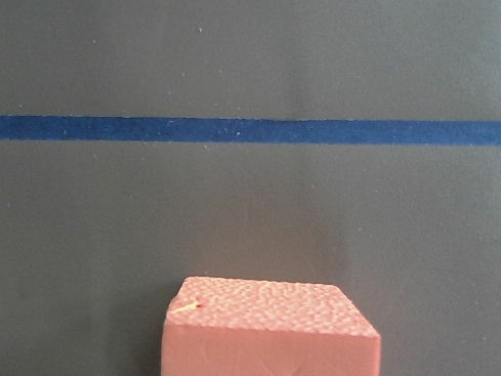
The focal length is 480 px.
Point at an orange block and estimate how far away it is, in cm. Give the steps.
Location: (244, 339)
Opposite edges: (163, 337), (379, 337)
Size in pixels = 379 - 163 = 216 px
Actual size ≈ 5.8 cm
Distance = focal length · actual size / size in pixels = 480 · 5.8 / 216 = 12.9 cm
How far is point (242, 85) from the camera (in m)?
0.194
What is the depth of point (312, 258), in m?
0.189
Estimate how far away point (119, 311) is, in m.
0.189
